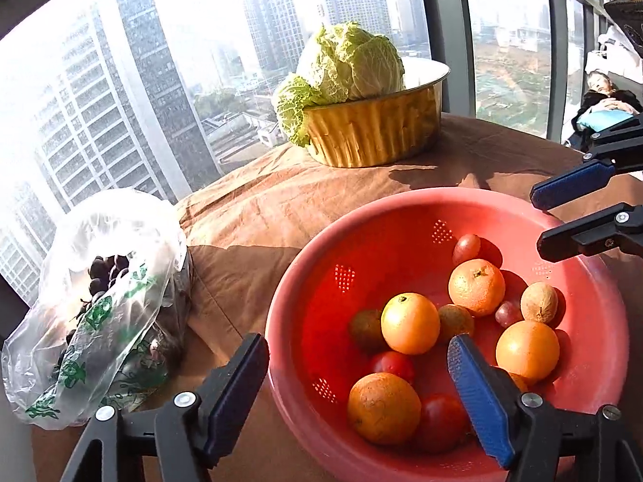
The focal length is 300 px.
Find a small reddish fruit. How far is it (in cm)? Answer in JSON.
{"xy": [466, 248], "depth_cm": 20.1}
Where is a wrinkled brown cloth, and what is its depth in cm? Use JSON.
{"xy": [288, 201], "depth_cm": 34.3}
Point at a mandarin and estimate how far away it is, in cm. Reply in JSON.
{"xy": [476, 286], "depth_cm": 17.8}
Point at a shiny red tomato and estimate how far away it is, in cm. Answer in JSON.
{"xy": [439, 422], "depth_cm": 12.8}
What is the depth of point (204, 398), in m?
0.071
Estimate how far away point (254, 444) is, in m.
0.156
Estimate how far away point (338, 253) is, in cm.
19.8
